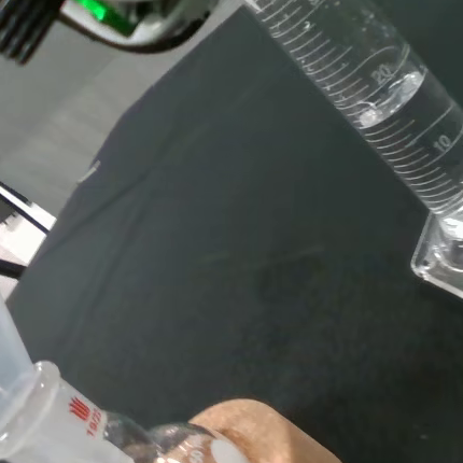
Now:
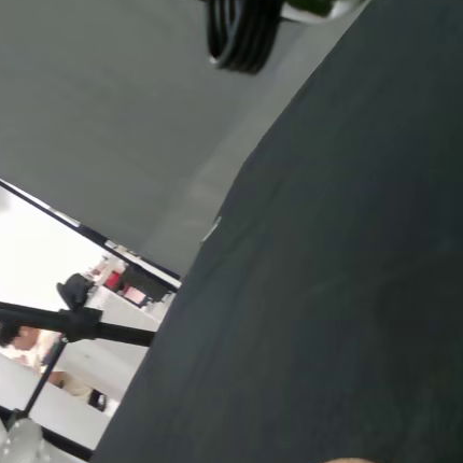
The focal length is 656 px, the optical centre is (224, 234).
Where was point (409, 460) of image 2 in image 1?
[275, 401]
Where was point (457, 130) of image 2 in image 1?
[333, 153]
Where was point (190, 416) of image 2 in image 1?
[74, 350]
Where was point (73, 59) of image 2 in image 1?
out of view
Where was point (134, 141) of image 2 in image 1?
[3, 57]
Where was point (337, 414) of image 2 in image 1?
[220, 363]
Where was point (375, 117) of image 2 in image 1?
[265, 113]
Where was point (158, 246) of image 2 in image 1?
[15, 169]
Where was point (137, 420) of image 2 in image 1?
hidden
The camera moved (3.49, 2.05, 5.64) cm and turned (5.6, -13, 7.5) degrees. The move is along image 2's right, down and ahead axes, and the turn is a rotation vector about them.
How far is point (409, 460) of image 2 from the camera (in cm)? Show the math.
Match in image 1: (275, 401)
Lens distortion: small
With the camera's turn undone = (275, 401) rotated by (-5.6, 13, -7.5) degrees = (462, 463)
Shift in x = 462 - 409 = 53 px
Pixels from centre = 462 - 224 = 238 px
Depth = (focal length * move right - pixels from centre * move ahead) / shift = (656 * 3.49 - 238 * 5.64) / 53 = (2289.44 - 1342.32) / 53 = 947.12 / 53 = 17.9 cm
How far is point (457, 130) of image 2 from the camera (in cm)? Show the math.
Match in image 1: (333, 153)
Lens distortion: small
With the camera's turn undone = (333, 153) rotated by (-5.6, 13, -7.5) degrees = (485, 190)
Shift in y = 190 - 130 = 60 px
Pixels from centre = 190 - 234 = -44 px
Depth = (focal length * move down - pixels from centre * move ahead) / shift = (656 * 2.05 - (-44) * 5.64) / 60 = (1344.8 - (-248.16)) / 60 = 1592.96 / 60 = 26.5 cm
